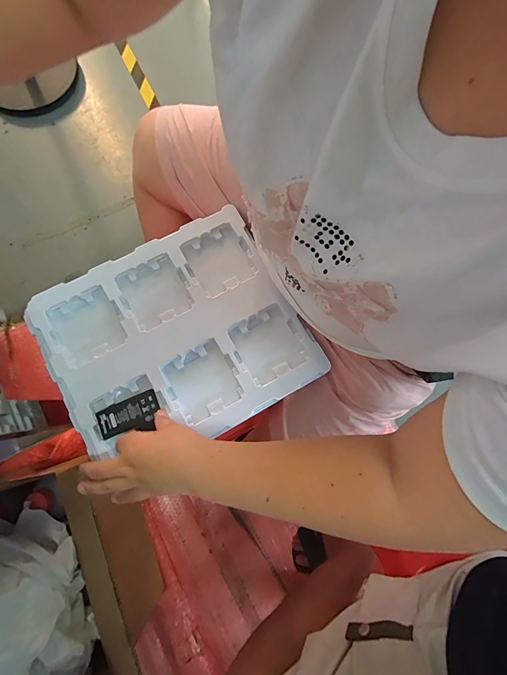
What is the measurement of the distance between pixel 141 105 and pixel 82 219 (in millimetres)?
463

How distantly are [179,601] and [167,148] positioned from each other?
0.978 metres

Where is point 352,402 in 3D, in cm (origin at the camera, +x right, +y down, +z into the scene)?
(13.5, 8.9, 43.6)

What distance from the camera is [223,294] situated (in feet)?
1.458

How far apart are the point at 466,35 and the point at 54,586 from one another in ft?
2.674

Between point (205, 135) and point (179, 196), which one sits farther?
point (179, 196)

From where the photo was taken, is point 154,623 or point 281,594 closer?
point 154,623

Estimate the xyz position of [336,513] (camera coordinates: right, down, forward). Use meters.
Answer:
(0.059, 0.127, 0.231)

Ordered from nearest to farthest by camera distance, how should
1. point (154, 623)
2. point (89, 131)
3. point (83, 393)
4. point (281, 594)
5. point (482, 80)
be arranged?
1. point (482, 80)
2. point (83, 393)
3. point (154, 623)
4. point (281, 594)
5. point (89, 131)

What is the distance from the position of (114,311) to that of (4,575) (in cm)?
48.6

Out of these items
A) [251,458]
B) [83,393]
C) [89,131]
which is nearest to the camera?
[251,458]

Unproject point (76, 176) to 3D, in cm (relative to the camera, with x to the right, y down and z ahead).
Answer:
(-57.9, -52.7, 104.6)

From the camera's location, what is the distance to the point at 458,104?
5.72 inches

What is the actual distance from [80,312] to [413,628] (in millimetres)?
561

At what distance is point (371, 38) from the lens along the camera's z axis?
0.136m

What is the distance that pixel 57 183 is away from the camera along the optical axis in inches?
40.54

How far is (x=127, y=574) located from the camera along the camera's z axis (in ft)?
2.158

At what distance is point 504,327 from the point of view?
15.0 centimetres

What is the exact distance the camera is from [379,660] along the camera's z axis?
350 millimetres

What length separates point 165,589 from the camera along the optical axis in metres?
0.778

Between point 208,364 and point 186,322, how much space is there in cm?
6.4

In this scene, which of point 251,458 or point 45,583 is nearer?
point 251,458

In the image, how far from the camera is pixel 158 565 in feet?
2.500
